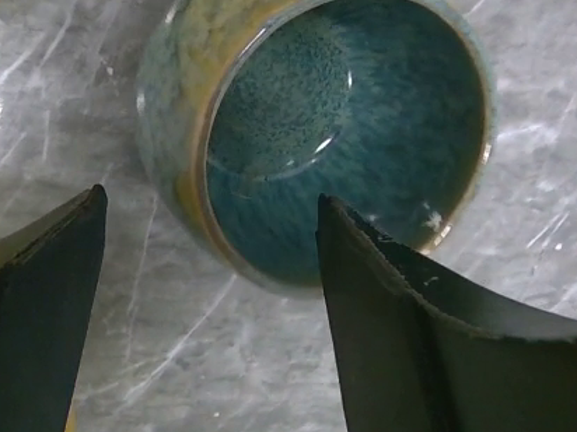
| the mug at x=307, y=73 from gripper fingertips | 8.4 centimeters. |
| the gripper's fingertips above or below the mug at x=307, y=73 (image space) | Below. |
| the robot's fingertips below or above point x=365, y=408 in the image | Above. |
